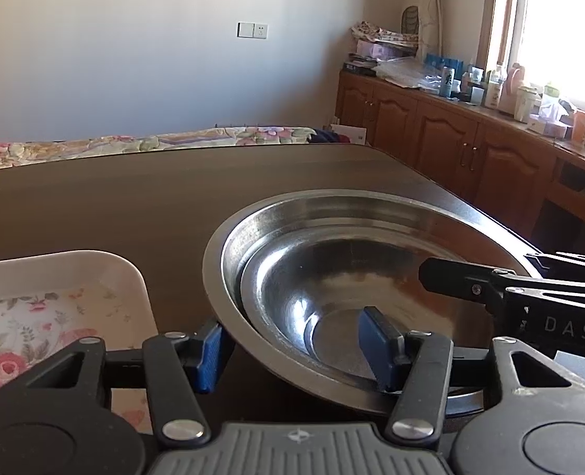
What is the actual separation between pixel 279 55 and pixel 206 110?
0.526 m

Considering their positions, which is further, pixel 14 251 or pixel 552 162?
pixel 552 162

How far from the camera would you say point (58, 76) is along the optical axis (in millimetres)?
1661

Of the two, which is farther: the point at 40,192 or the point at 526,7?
the point at 526,7

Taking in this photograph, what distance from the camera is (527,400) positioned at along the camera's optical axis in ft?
0.208

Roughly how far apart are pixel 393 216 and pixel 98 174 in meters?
0.320

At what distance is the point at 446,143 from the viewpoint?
60.64 inches

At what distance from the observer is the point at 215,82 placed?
2.025 m

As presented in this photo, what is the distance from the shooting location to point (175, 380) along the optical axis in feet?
0.256

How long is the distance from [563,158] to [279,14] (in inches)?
65.65

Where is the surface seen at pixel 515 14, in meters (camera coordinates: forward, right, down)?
(1.519, 1.148, -1.143)

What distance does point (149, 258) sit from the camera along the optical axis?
26.0 centimetres

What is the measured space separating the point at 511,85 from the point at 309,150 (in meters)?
1.356

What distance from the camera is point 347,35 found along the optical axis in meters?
2.138

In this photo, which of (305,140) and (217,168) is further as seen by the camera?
(305,140)

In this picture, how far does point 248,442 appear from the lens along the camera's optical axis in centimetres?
6.0

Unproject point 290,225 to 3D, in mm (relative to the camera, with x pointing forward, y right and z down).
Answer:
(199, -1, -6)
